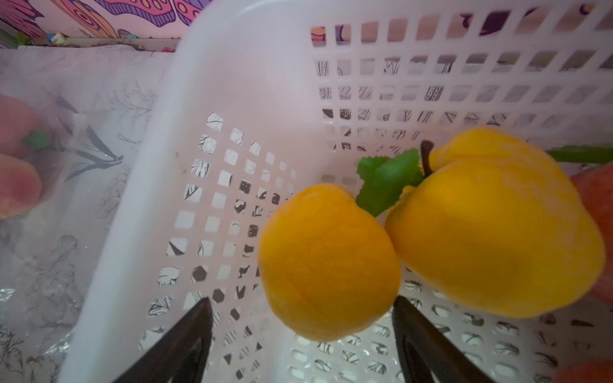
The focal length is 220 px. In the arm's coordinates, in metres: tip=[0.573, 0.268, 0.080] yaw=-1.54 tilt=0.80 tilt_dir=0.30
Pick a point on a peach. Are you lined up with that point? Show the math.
Peach: at (328, 261)
Spot straight below the gripper: (302, 311)
Offset right in the picture: about 0.015 m
Offset up in the picture: about 0.020 m
Picture right, in the arm's axes = (cos(yaw), sin(yaw)) = (cos(-1.54), sin(-1.54)) = (0.031, -1.000)
Picture up, in the arm's axes = (-sin(yaw), cos(yaw)) = (1.000, 0.031)
Move = offset right * picture right + offset up * picture up = 0.015 * (0.031, -1.000) + 0.020 * (1.000, 0.031) = (0.020, -0.014) m
Goal = tip + move = (0.573, 0.268) + (0.020, -0.014) = (0.593, 0.254) m
Length of the move = sqrt(0.020^2 + (-0.014)^2) = 0.024 m
Lined up (within 0.02 m)? 0.024 >= 0.02, so no
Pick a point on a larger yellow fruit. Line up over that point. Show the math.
Larger yellow fruit: at (490, 232)
Spot straight below the gripper: (302, 311)
Offset right in the picture: about 0.071 m
Offset up in the picture: about 0.029 m
Picture right, in the arm's axes = (cos(yaw), sin(yaw)) = (cos(-1.54), sin(-1.54)) = (0.031, -1.000)
Picture up, in the arm's axes = (-sin(yaw), cos(yaw)) = (1.000, 0.031)
Move = offset right * picture right + offset up * picture up = 0.071 * (0.031, -1.000) + 0.029 * (1.000, 0.031) = (0.031, -0.070) m
Goal = tip + move = (0.573, 0.268) + (0.031, -0.070) = (0.604, 0.198) m
Length of the move = sqrt(0.031^2 + (-0.070)^2) = 0.077 m
Already lined up (within 0.02 m)? 0.077 >= 0.02, so no
